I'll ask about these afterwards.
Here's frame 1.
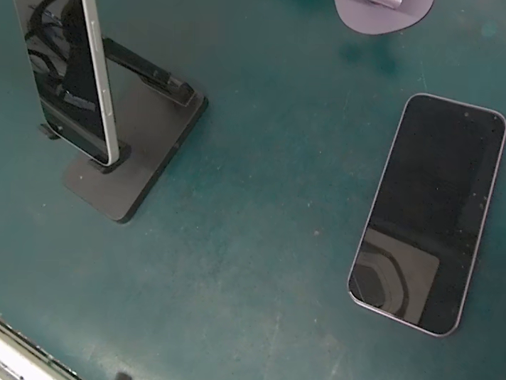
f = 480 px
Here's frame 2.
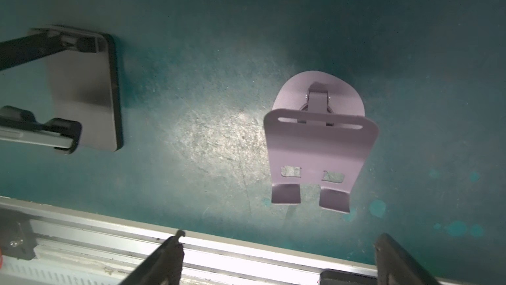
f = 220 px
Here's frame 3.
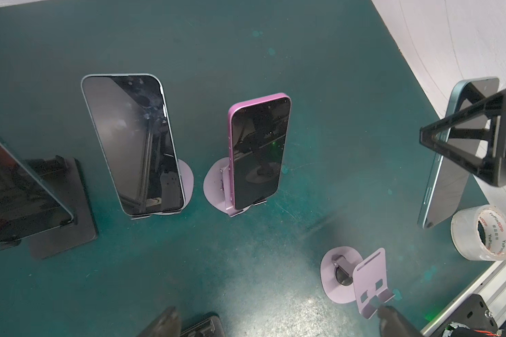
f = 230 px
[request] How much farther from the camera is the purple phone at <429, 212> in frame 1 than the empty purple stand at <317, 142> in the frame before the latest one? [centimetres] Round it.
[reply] 20 cm
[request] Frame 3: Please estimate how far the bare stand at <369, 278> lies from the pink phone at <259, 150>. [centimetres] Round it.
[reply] 21 cm
